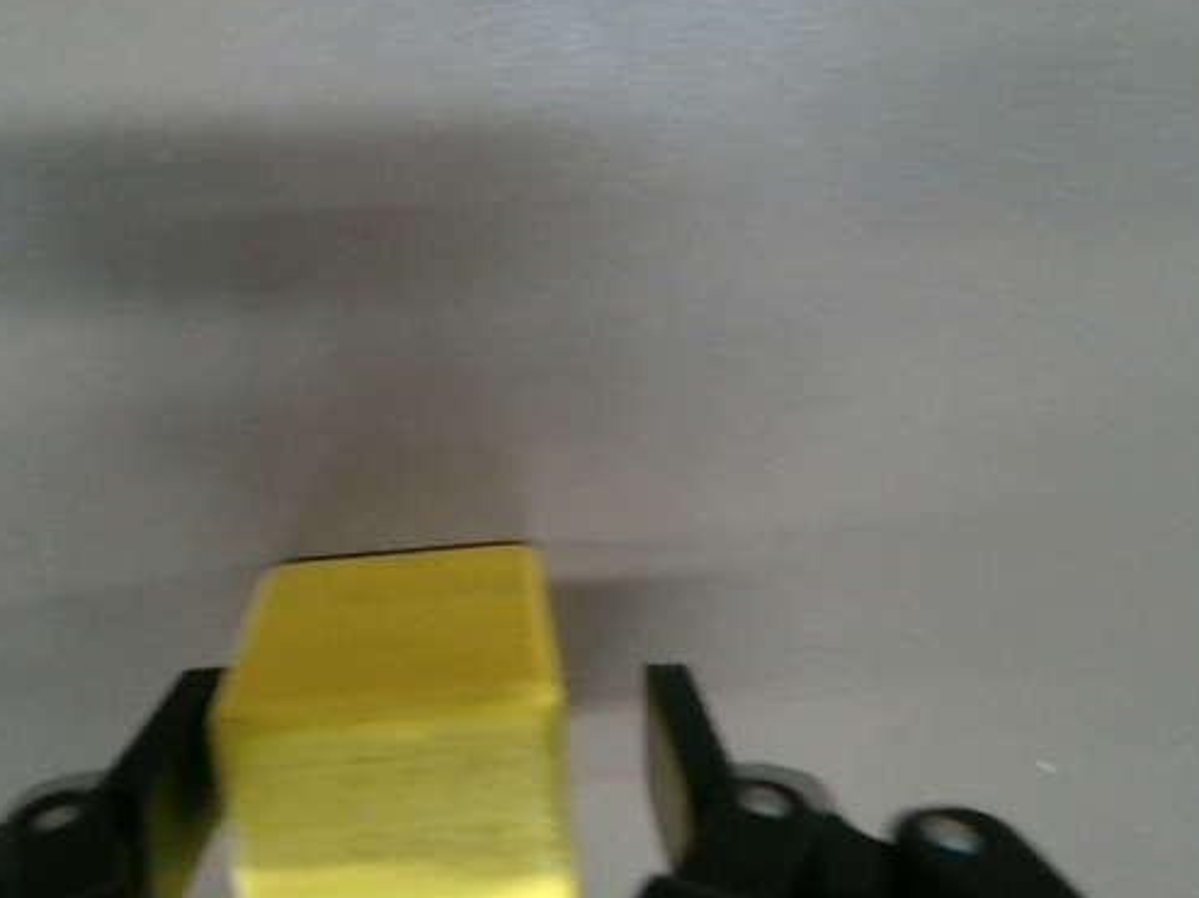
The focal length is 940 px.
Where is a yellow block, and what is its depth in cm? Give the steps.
Position in the image: (387, 709)
Edges: (214, 761), (562, 740)
Span in the image = √((562 - 214)² + (761 - 740)²) = 349 px
True span ≈ 5.0 cm
Depth = focal length × true span / span in the image = 940 × 5.0 / 349 = 13.5 cm
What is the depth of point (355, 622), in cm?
15.4
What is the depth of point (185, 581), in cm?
17.5
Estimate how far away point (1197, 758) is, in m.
0.20
